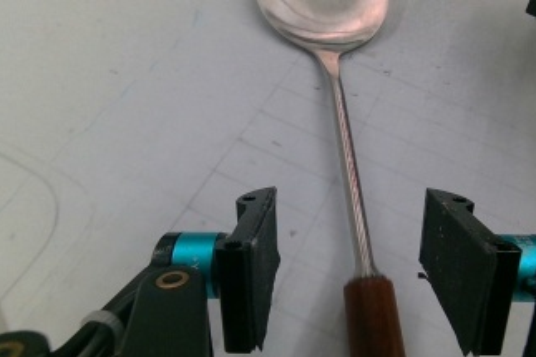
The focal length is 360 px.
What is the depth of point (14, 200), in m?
0.137
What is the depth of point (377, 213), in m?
0.155
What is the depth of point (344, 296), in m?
0.129
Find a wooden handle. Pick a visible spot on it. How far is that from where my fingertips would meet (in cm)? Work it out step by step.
Where the fingertips would meet: pixel (346, 223), depth ≈ 11.4 cm
Wooden handle: pixel (377, 352), depth ≈ 11.4 cm
Ahead = object depth - fingertip depth = 11.4 - 11.4 = 0.0 cm
Right of the fingertips ≈ 1.0 cm
Down from the fingertips ≈ 4.1 cm
Straight-line distance = √(ahead² + right² + down²) = √(0.0² + 1.0² + 4.1²) = 4.2 cm
